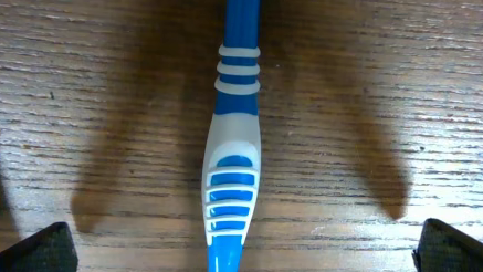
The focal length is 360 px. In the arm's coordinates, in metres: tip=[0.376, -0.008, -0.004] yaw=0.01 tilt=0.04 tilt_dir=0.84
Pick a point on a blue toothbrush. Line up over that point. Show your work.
Blue toothbrush: at (232, 152)
Where the gripper would land: (246, 240)
Offset right in the image: about -0.003 m
Offset up in the image: about 0.032 m
Image right, in the arm's axes = (cos(yaw), sin(yaw)) = (cos(0.01), sin(0.01)) = (1.000, 0.010)
Image up, in the arm's axes = (-sin(yaw), cos(yaw)) = (-0.010, 1.000)
Move = offset right * image right + offset up * image up = -0.003 * (1.000, 0.010) + 0.032 * (-0.010, 1.000) = (-0.003, 0.032) m
New position = tip + move = (0.376, -0.008) + (-0.003, 0.032) = (0.373, 0.024) m
Distance to move = sqrt((-0.003)^2 + 0.032^2) = 0.032 m
Lined up to begin with (within 0.02 m)? 0.032 >= 0.02, so no
